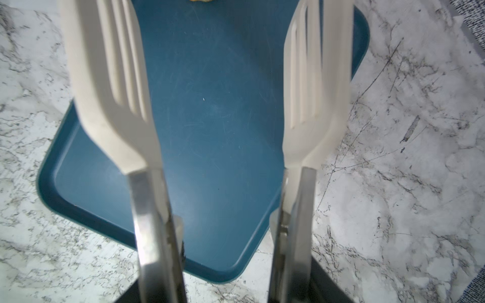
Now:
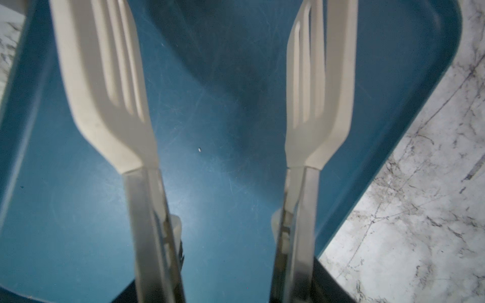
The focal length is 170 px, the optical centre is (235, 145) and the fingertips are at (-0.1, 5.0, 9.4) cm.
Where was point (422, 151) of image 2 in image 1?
[363, 115]
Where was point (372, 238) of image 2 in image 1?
[335, 185]
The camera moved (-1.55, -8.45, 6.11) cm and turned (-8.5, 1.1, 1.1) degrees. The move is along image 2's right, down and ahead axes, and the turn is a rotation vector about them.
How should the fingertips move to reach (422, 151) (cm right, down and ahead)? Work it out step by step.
Same point in image 1: (363, 115)
Lens distortion: small
Without the rotation = (363, 115) rotated by (8.5, -1.1, -1.1) degrees = (362, 86)
Parallax in y = 86 - 151 = -65 px
Pixels from centre = 86 - 145 = -59 px
Depth = (focal length · move down - pixels from centre · move ahead) / parallax = (170 · (-8.45) - (-59) · 6.11) / (-65) = (-1436.5 - (-360.49)) / (-65) = -1076.01 / (-65) = 16.6 cm
Right of the camera = (x - centre x) · depth / focal length = (422 - 235) · 16.6 / 170 = 18.3 cm
Down from the camera = (y - centre y) · depth / focal length = (151 - 145) · 16.6 / 170 = 0.6 cm
From the fingertips = (right, down, depth) - fingertips = (18.3, 0.6, 16.6) - (-0.1, 5.0, 9.4) = (18.4, -4.4, 7.2) cm
If I closed now, would that point be between the fingertips? no
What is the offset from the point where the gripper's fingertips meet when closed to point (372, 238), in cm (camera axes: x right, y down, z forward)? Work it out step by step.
Same point in image 1: (335, 185)
Lens distortion: small
Without the rotation = (335, 185) rotated by (8.5, -1.1, -1.1) degrees = (329, 157)
Parallax in y = 157 - 238 = -81 px
Pixels from centre = 157 - 145 = 12 px
Depth = (focal length · move down - pixels from centre · move ahead) / parallax = (170 · (-8.45) - 12 · 6.11) / (-81) = (-1436.5 - 73.32) / (-81) = -1509.82 / (-81) = 18.6 cm
Right of the camera ≈ 15.1 cm
Down from the camera ≈ 9.6 cm
From the fingertips = (right, down, depth) - fingertips = (15.1, 9.6, 18.6) - (-0.1, 5.0, 9.4) = (15.2, 4.6, 9.2) cm
If I closed now, would that point be between the fingertips? no
